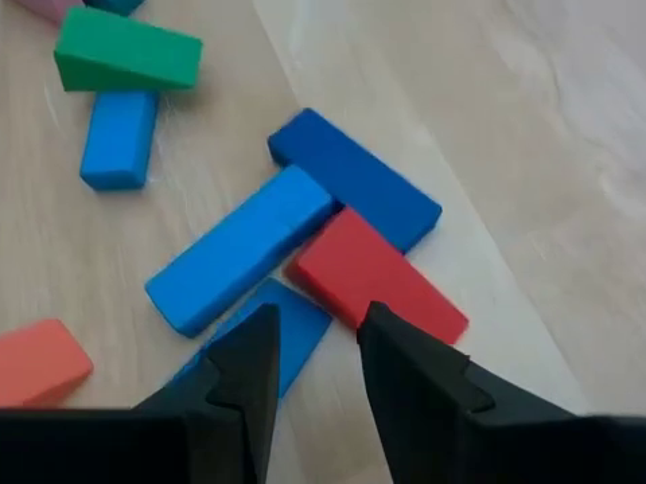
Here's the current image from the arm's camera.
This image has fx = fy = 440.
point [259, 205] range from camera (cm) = 17
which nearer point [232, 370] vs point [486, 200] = point [232, 370]
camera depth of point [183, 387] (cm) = 6
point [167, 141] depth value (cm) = 20
